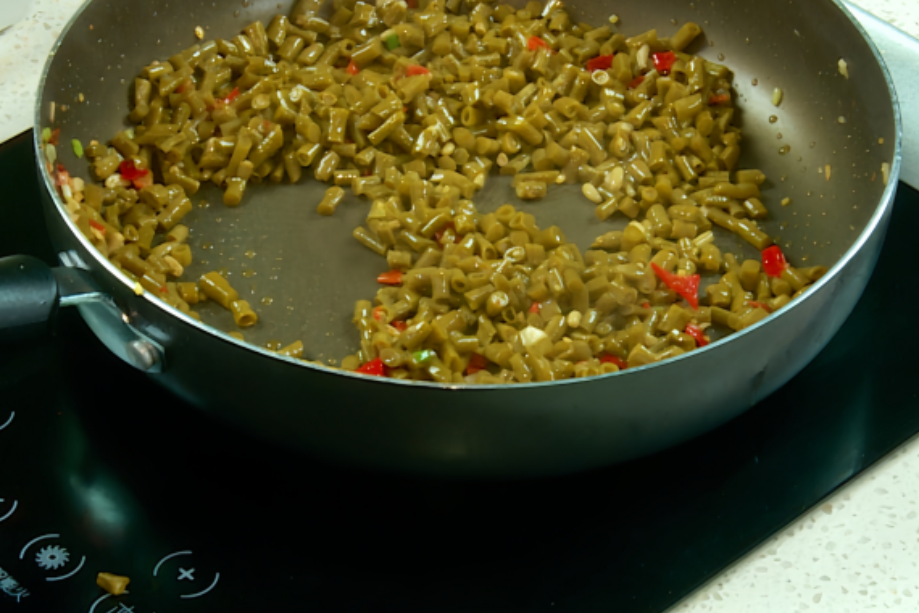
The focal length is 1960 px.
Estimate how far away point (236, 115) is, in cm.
77.9
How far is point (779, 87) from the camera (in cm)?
78.9
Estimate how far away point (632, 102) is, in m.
0.80
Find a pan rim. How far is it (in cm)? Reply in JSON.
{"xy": [463, 387], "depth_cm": 59.2}
